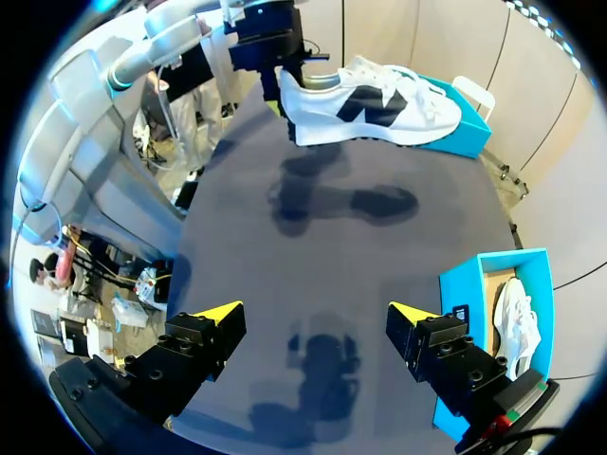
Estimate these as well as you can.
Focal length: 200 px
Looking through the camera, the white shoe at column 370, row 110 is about 8.7 inches away.
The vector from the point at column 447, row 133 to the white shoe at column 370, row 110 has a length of 4.8 inches.
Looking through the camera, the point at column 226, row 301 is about 15.0 inches away.
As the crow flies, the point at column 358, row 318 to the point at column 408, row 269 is 5.8 inches.
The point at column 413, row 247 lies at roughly 16.2 inches from the camera.
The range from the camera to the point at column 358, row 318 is 14.1 inches.
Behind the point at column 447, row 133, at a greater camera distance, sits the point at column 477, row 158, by 12.1 inches.
